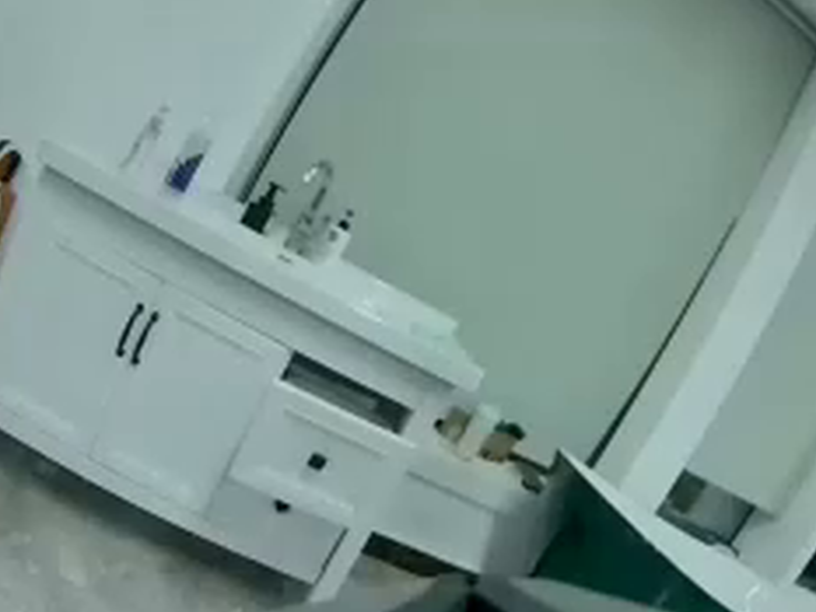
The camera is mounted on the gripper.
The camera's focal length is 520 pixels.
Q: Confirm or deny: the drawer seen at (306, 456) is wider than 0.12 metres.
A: Yes
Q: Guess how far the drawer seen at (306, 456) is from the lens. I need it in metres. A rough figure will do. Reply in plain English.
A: The drawer seen at (306, 456) is at a depth of 0.93 metres.
